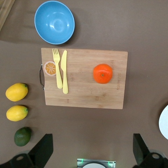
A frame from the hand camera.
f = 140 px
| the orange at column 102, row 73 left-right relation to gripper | right |
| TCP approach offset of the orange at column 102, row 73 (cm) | 31.8 |
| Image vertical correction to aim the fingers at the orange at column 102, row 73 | up |
